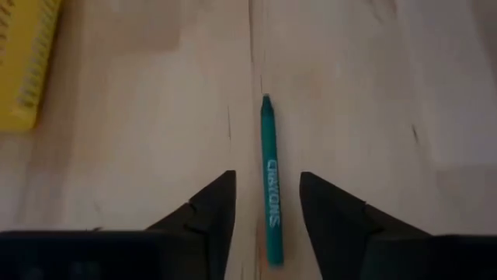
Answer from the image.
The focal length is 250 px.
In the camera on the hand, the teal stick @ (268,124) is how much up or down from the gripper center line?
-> up 17 mm
